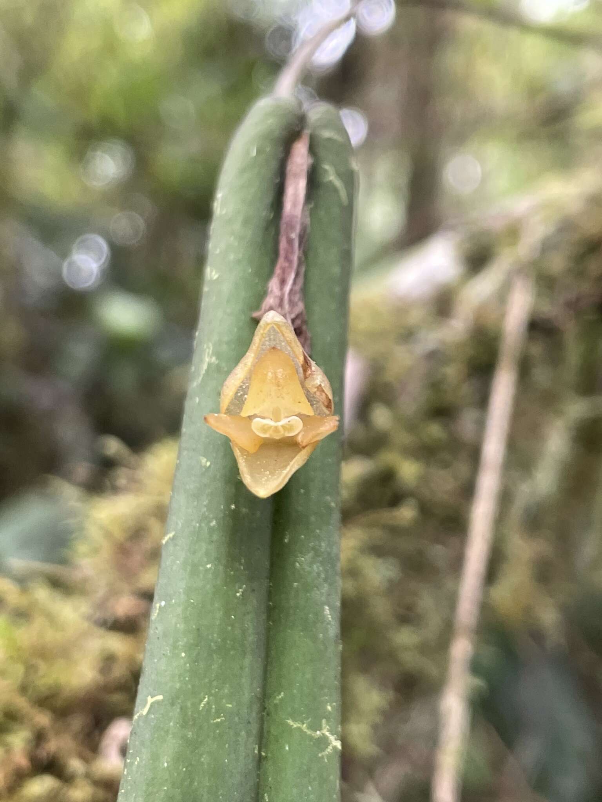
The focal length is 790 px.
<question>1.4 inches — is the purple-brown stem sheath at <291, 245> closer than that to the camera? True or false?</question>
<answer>False.</answer>
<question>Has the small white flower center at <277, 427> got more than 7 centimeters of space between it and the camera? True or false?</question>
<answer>False.</answer>
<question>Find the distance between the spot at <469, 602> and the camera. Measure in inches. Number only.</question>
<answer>2.7</answer>
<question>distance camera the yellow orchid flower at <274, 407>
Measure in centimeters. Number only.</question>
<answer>4.5</answer>
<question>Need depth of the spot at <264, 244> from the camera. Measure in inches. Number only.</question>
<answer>2.2</answer>
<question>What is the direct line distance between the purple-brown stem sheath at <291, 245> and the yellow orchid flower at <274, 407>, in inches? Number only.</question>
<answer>0.6</answer>
